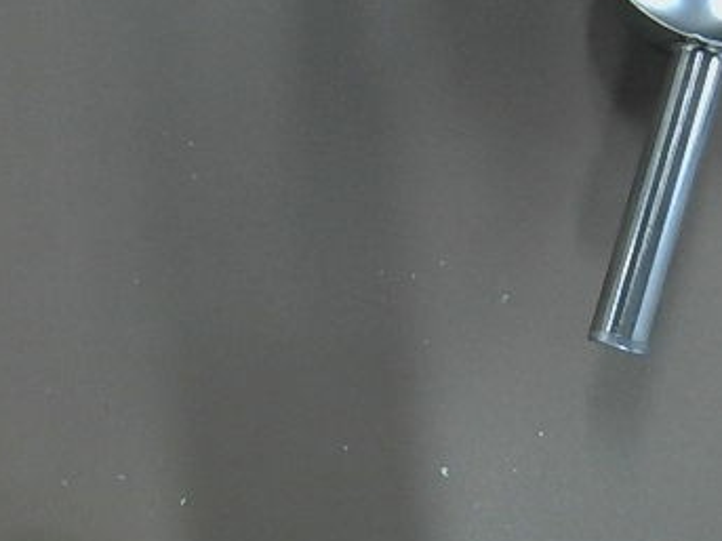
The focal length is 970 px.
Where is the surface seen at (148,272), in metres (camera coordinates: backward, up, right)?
(-0.364, -0.001, -0.078)

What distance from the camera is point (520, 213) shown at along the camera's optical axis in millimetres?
342

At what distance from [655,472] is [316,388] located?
0.408ft

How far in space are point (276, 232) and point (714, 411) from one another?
168mm

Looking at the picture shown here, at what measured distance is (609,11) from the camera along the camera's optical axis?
1.099 feet

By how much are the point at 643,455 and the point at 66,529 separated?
21.4cm

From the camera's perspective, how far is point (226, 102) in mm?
357

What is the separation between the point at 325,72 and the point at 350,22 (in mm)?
20

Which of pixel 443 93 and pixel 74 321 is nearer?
pixel 443 93

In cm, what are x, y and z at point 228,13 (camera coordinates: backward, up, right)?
(-35.6, 9.3, -4.8)

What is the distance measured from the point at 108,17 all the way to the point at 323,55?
0.267ft

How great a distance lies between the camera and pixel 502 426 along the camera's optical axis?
34.6 cm

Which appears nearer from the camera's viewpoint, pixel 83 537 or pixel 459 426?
pixel 459 426

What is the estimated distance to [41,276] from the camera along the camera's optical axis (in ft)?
1.214

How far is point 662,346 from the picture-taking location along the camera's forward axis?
1.102 ft

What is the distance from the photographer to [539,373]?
343mm

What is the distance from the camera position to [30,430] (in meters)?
0.373

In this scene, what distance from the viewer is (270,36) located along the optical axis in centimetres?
35.4

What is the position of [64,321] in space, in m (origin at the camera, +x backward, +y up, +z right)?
(-0.369, -0.019, -0.110)

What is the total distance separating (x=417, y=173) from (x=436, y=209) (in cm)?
1.5
